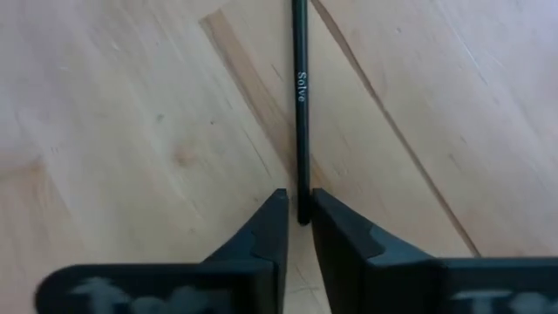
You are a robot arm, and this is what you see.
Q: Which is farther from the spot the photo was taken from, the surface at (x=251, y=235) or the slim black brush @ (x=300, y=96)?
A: The slim black brush @ (x=300, y=96)
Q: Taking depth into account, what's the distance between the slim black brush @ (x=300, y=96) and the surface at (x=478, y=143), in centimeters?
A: 7 centimeters
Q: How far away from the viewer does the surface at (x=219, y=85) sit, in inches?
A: 5 inches
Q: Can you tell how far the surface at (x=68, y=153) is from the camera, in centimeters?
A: 12 centimeters
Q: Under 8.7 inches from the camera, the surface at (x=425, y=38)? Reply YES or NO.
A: YES
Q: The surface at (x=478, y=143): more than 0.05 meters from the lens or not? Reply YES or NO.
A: YES
